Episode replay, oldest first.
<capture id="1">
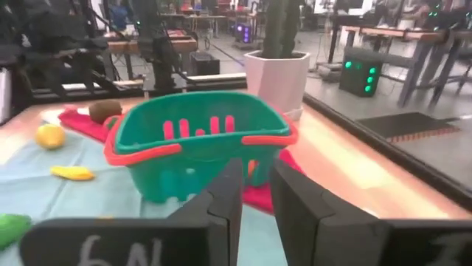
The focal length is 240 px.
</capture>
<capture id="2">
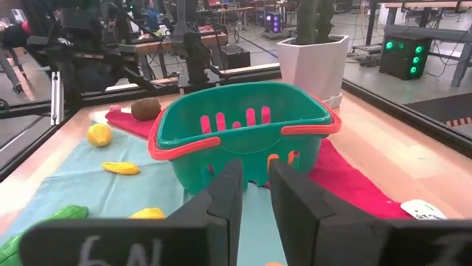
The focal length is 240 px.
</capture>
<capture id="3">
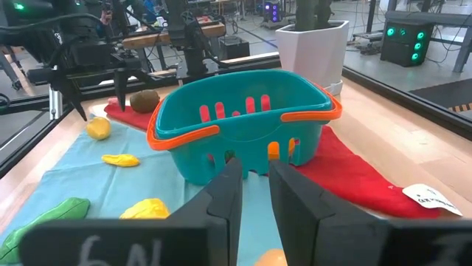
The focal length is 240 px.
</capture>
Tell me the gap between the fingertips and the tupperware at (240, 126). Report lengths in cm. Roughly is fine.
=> 15 centimetres
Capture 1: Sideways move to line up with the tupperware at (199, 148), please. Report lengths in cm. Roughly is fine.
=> 5 centimetres left
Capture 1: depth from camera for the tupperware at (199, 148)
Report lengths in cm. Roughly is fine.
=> 27 centimetres
